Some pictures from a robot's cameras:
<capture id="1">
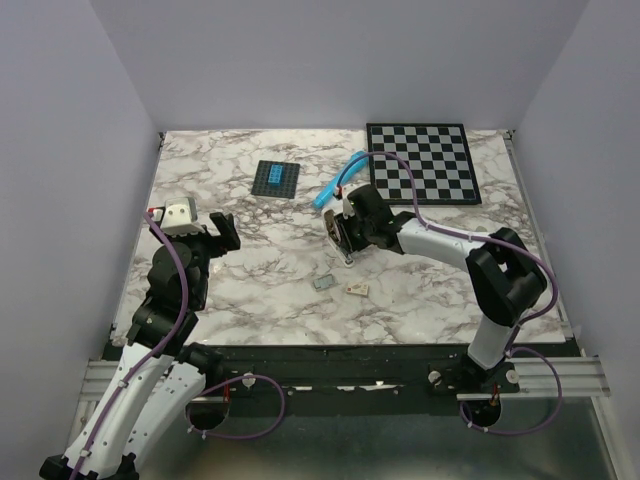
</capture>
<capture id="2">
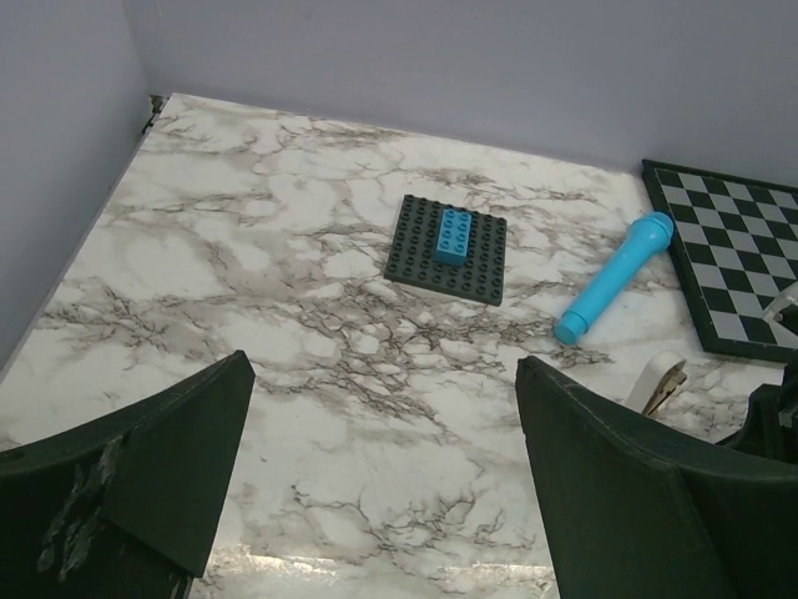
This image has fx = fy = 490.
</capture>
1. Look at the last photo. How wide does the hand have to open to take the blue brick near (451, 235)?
3.4 centimetres
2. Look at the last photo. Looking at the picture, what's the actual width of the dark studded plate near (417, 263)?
12.6 centimetres
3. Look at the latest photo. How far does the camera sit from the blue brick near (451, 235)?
53.1 centimetres
